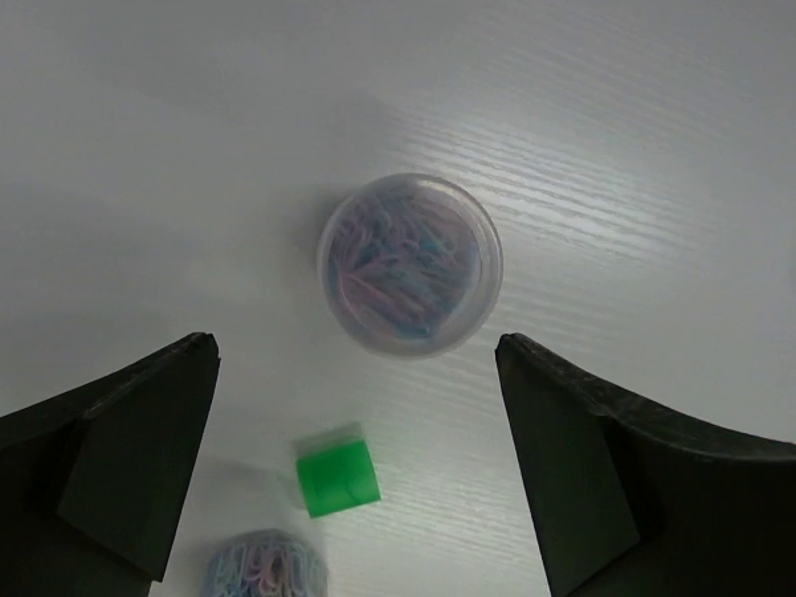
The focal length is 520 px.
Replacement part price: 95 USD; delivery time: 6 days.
how much to nudge the hand left or right for the green cube at x=338, y=475
Tell me briefly. Answer: It comes to 0.010 m to the left.
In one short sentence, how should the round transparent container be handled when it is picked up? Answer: It should be gripped gently by its sides and kept level so that its contents do not spill.
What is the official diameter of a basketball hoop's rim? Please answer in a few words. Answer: 18 inches (about 46 cm)
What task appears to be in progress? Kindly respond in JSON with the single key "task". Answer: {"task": "positioning a gripper above small objects on a pale surface, possibly to pick one up"}
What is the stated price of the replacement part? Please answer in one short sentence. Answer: The stated price of the replacement part is 95 USD.
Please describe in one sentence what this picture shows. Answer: The picture shows a pale surface viewed from above between two dark gripper fingers, with a round clear container of thin pink and blue strands, a small green block, and a partly visible rounded item with similar colouring at the bottom edge.
